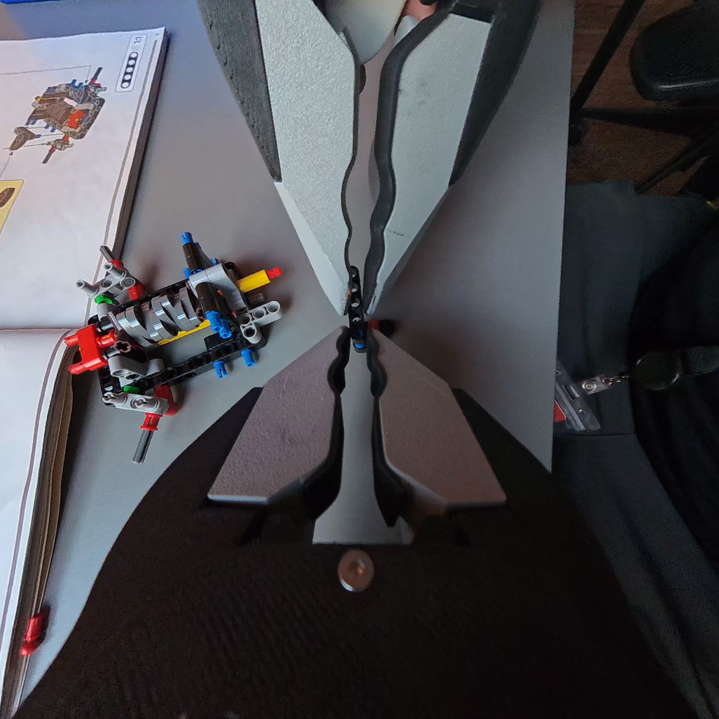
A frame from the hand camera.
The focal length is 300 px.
Prompt: Range to the partly built model at (175, 330), in meters?
Response: Looking through the camera, the partly built model at (175, 330) is about 0.157 meters away.

Prompt: Estimate the true distance between the open instruction booklet at (58, 214) and the partly built model at (175, 330). Use meters.
Response: The distance separating the open instruction booklet at (58, 214) and the partly built model at (175, 330) is roughly 0.138 meters.

Prompt: Figure out whether the surface at (579, 56) or the blue pin at (358, 342) is nearer the camera.
Response: Looking at the blue pin at (358, 342) and the surface at (579, 56), the camera sits closer to the blue pin at (358, 342).

Prompt: How much farther away does the open instruction booklet at (58, 214) sit than the grey table at (486, 311), in meters?
Response: The open instruction booklet at (58, 214) is farther from the camera than the grey table at (486, 311) by 0.031 meters.

Prompt: The surface at (360, 460) vs the surface at (201, 45): is the first one nearer the camera? Write 1 for yes and 0 for no.
Response: 1

Prompt: If I'm looking through this camera, how far away is the surface at (353, 241), in meters?
Response: The surface at (353, 241) appears at a camera distance of 0.185 meters.

